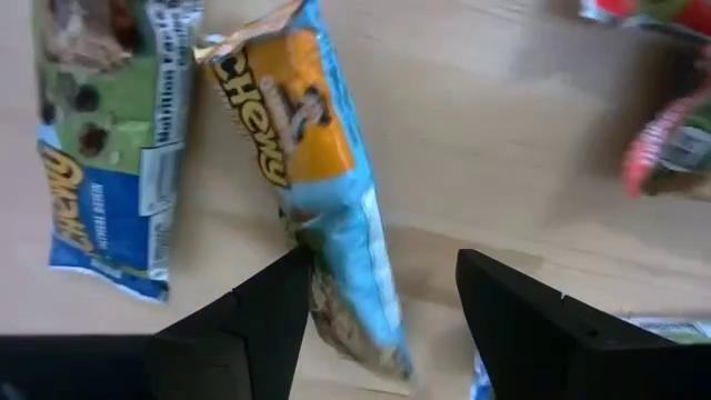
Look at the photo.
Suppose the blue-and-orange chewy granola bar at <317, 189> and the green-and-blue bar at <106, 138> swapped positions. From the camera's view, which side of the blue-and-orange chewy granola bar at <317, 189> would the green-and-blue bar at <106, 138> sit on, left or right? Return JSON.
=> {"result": "right"}
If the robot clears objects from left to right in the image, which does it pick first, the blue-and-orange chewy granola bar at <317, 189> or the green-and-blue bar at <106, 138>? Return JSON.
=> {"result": "the green-and-blue bar"}
